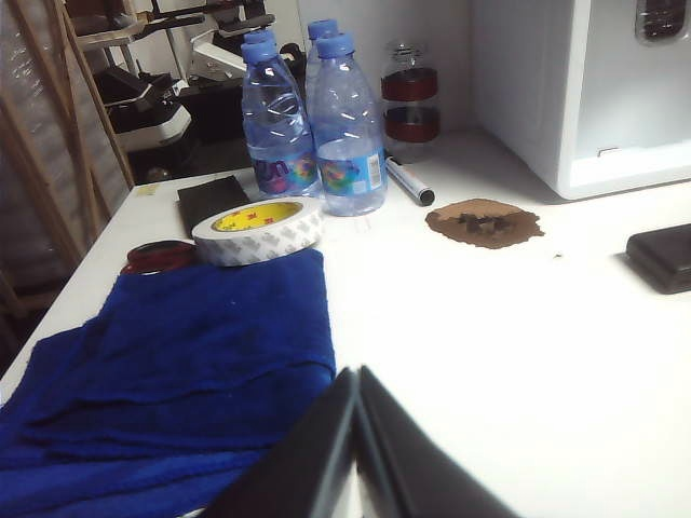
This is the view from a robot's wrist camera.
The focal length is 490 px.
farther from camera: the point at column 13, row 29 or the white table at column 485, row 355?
the point at column 13, row 29
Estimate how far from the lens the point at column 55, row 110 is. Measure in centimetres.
around 159.7 centimetres
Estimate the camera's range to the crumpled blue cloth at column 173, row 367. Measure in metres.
around 0.303 metres
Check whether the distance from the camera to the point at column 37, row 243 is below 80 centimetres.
no
